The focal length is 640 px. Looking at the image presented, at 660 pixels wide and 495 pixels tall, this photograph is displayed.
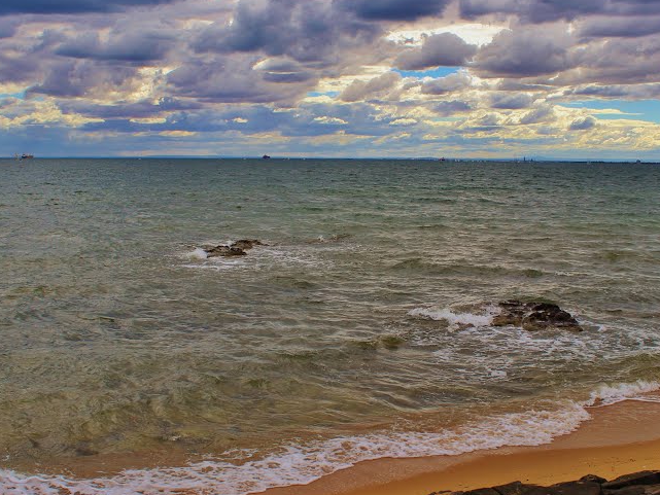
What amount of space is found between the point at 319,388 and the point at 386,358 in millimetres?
2126

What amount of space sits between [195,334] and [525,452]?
312 inches

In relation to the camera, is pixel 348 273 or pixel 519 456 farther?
pixel 348 273

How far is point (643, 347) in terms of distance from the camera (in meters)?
13.8

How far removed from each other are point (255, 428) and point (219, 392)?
1.56m

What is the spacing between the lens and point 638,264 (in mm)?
23884

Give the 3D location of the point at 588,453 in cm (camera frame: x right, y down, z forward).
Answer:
(361, 288, 893)

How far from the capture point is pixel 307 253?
26423 millimetres

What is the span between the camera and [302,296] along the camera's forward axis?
59.9 ft

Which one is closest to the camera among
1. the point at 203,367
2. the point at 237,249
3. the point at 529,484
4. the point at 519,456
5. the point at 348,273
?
the point at 529,484

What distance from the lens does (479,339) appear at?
14.4 m

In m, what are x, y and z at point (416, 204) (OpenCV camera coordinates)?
(7.32, -3.64, 54.28)

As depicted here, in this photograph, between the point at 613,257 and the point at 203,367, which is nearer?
the point at 203,367

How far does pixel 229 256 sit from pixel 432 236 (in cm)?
1146

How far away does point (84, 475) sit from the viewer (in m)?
8.22

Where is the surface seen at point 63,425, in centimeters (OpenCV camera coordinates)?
(-397, 266, 965)

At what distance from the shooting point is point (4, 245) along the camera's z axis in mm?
28033

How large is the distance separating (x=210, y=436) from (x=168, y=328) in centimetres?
592

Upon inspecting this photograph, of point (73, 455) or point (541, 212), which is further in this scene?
point (541, 212)

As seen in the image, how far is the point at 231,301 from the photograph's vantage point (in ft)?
57.9

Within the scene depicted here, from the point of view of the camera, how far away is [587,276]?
2165 cm

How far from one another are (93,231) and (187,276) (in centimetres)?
1465

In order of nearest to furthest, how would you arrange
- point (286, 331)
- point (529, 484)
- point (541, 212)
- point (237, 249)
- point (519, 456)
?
point (529, 484)
point (519, 456)
point (286, 331)
point (237, 249)
point (541, 212)
